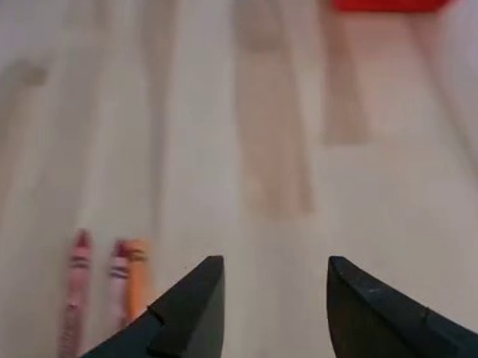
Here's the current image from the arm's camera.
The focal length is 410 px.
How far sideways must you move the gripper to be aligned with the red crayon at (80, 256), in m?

left 0.094

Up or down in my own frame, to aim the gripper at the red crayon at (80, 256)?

down

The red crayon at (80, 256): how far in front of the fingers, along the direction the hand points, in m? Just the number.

0.092

